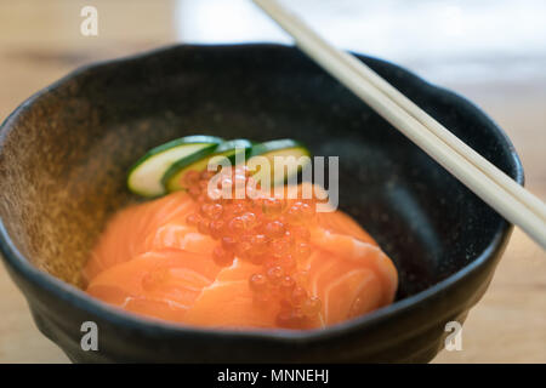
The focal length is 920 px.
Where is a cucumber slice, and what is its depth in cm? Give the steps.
Location: (164, 160)
Edge pixels: (128, 186), (214, 136)
Span in the image = √((214 − 128)² + (186 − 136)²) = 99 px
Real span ≈ 3.1 cm
Depth = focal length × real span / span in the image = 920 × 3.1 / 99 = 28.8 cm
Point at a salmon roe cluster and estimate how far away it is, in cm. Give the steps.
Location: (259, 239)
Edge pixels: (208, 171), (317, 318)
Span in the image = √((317 − 208)² + (318 − 171)²) = 183 px
Real span ≈ 5.0 cm
Depth = focal length × real span / span in the image = 920 × 5.0 / 183 = 25.1 cm
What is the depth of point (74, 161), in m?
0.286
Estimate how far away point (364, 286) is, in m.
0.255
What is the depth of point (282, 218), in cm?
25.4
